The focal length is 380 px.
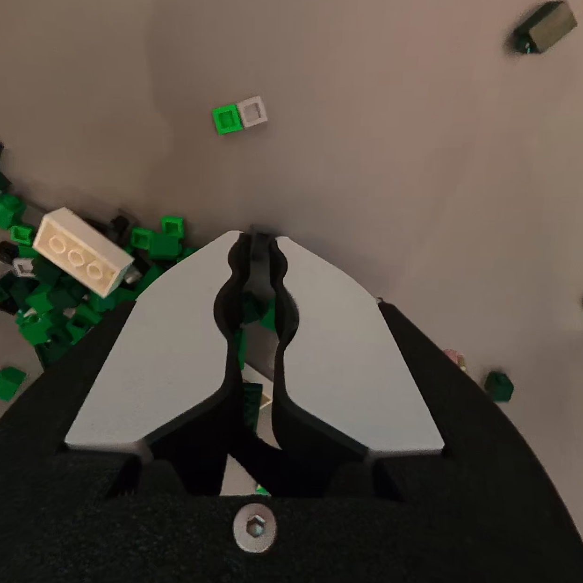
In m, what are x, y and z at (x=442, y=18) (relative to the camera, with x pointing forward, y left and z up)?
(0.106, -0.042, 0.078)

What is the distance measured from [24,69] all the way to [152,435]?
0.400ft

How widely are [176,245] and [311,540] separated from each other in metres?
0.110

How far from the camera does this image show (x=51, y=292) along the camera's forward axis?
13.6 cm

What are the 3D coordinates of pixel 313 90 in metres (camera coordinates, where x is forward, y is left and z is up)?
(0.116, -0.006, 0.064)

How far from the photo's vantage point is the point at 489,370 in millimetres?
188

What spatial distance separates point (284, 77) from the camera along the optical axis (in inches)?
4.46

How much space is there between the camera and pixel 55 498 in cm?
5.5

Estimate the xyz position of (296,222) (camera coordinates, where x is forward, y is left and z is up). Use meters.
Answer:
(0.142, -0.001, 0.027)

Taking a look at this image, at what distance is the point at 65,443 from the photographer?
0.062 meters

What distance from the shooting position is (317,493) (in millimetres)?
89

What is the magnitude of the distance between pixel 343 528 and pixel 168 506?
24 mm

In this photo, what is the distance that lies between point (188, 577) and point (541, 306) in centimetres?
16.8

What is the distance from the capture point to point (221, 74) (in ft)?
0.367

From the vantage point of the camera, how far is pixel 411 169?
0.132 m

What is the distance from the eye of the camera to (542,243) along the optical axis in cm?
14.9
